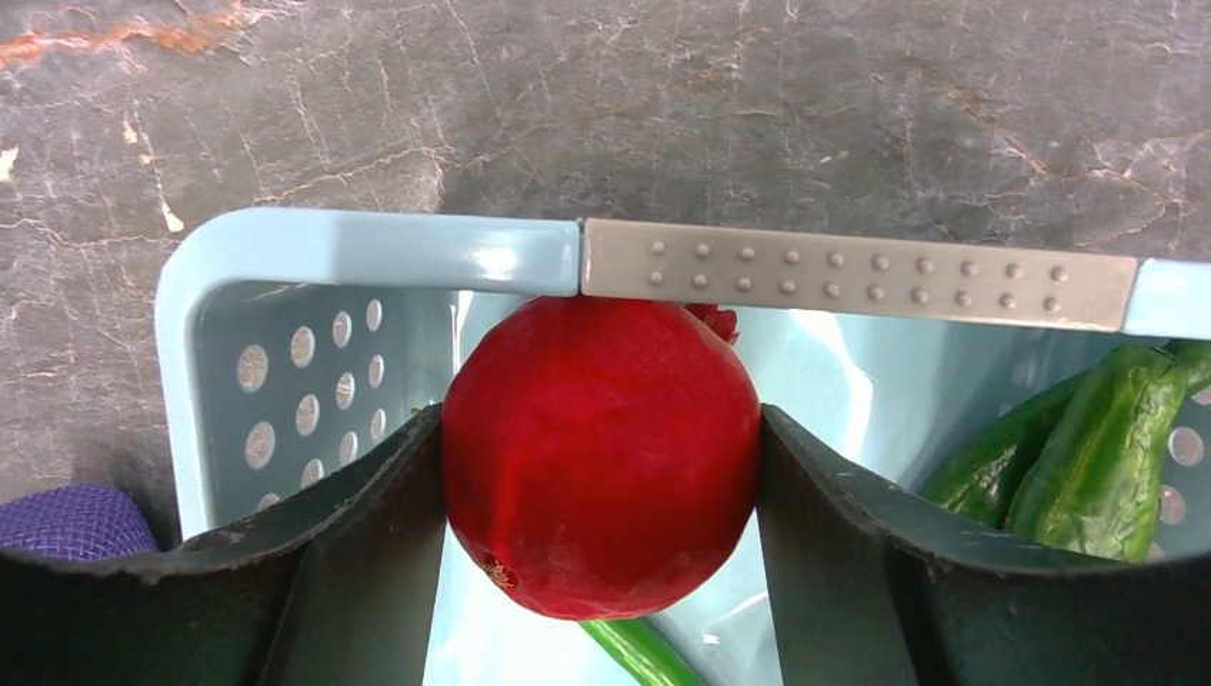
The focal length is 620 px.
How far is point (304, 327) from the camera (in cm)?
12.4
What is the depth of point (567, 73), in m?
0.16
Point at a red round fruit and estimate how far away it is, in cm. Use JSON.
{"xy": [603, 408], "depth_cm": 10.8}
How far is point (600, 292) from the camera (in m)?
0.09
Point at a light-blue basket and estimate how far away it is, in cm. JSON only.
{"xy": [330, 307], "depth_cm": 13.3}
